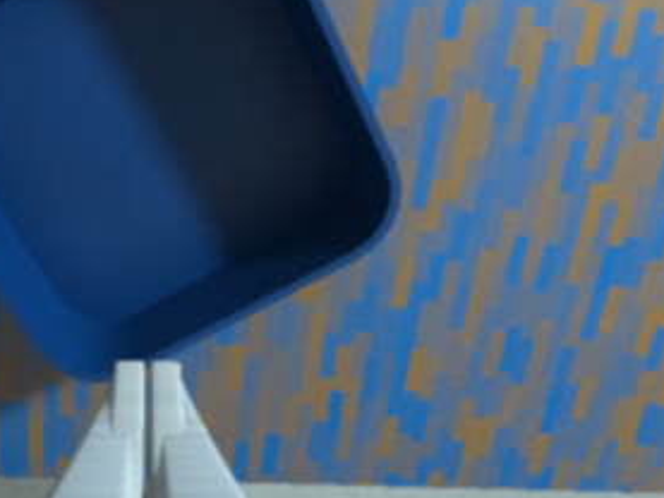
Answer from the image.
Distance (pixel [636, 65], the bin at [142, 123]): 12.5 in.
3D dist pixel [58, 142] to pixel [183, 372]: 7.5 in.
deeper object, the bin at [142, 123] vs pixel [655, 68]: Pixel [655, 68].
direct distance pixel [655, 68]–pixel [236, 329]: 12.6 in.
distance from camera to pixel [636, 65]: 17.9 in.
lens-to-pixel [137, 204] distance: 15.0 in.
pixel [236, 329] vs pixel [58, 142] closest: Pixel [58, 142].
